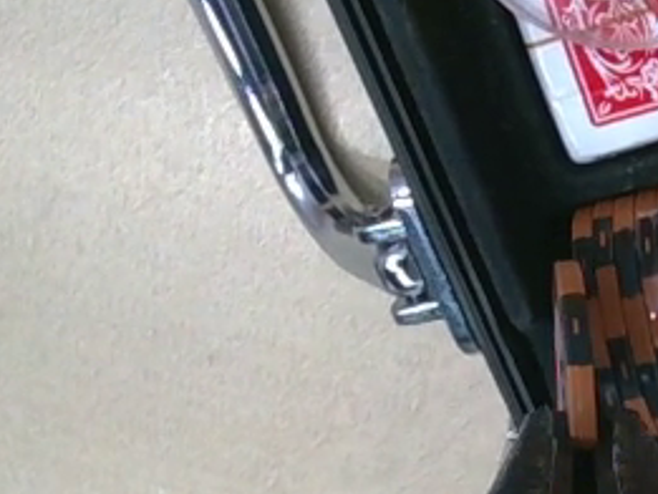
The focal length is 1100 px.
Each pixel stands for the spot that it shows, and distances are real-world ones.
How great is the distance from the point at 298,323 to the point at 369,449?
0.106 ft

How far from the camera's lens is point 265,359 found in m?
0.234

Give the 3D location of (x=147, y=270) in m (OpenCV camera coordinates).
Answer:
(-0.035, 0.005, 0.233)

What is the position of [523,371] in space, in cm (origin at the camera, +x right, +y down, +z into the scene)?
(3.1, 2.0, 17.3)

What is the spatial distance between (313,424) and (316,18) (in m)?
0.088

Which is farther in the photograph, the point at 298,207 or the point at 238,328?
the point at 238,328

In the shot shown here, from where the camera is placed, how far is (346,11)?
0.156m

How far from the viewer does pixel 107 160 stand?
22.5 centimetres

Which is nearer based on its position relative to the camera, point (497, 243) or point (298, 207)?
point (497, 243)

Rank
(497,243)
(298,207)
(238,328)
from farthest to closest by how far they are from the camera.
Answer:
(238,328)
(298,207)
(497,243)

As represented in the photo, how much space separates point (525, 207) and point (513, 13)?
0.028m

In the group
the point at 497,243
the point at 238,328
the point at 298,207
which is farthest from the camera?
the point at 238,328

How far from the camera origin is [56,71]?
0.220m

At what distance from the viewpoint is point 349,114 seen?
0.201 meters

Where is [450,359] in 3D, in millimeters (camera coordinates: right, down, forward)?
(24, 22, 219)

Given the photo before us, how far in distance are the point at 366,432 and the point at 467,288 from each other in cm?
7.5

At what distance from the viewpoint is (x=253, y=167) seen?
0.704 feet

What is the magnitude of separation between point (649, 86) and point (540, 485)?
71 millimetres

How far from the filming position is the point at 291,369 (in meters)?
0.233

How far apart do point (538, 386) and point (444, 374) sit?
0.049 m

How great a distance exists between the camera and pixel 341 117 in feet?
0.660

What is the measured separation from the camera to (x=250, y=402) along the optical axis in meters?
0.241
